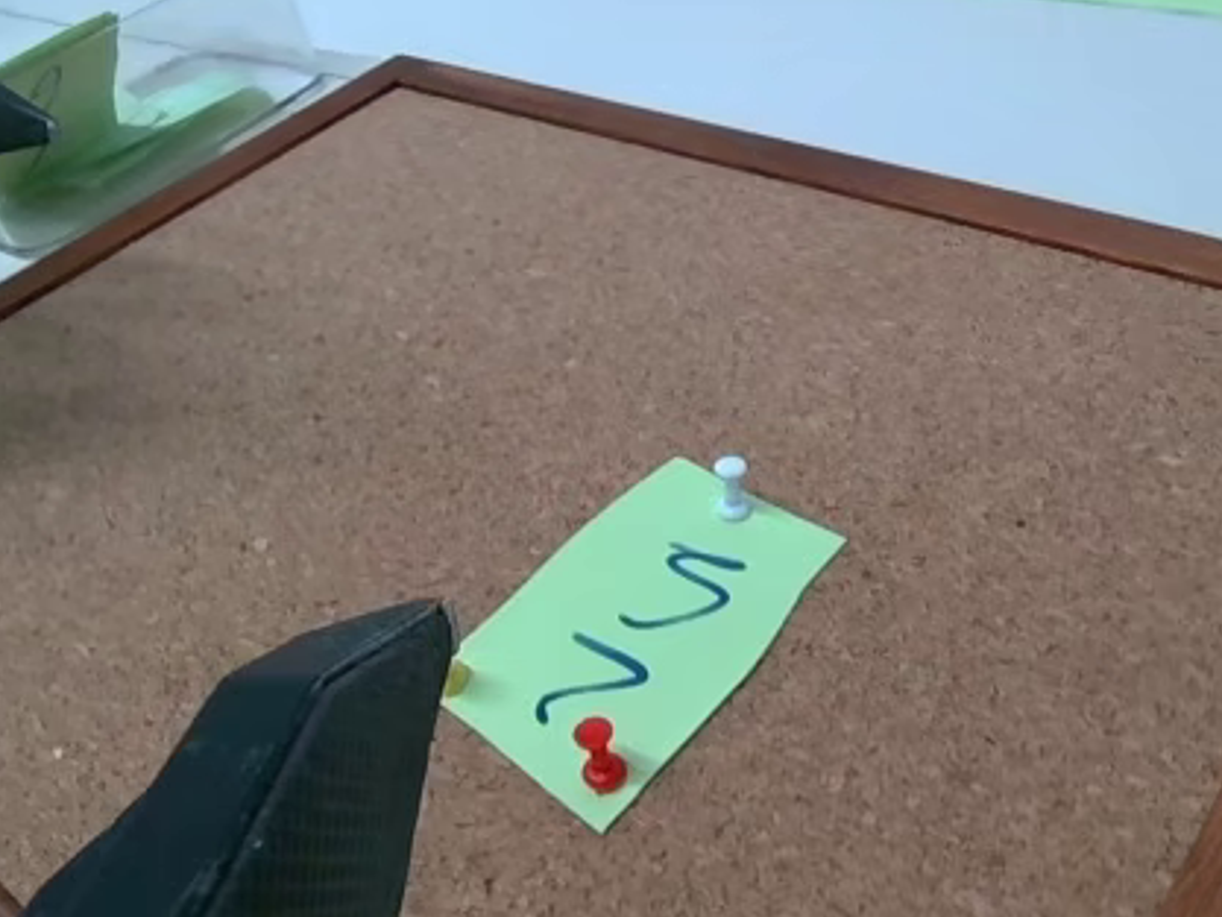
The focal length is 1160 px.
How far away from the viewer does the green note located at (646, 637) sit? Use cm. 22.0 centimeters
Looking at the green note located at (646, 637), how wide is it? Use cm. 6.6 centimeters
